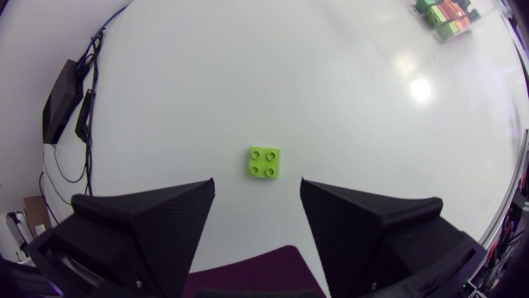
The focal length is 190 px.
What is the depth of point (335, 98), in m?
0.201
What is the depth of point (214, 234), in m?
0.215
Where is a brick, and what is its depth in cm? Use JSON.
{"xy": [264, 162], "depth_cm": 20.2}
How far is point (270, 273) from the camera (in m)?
0.197
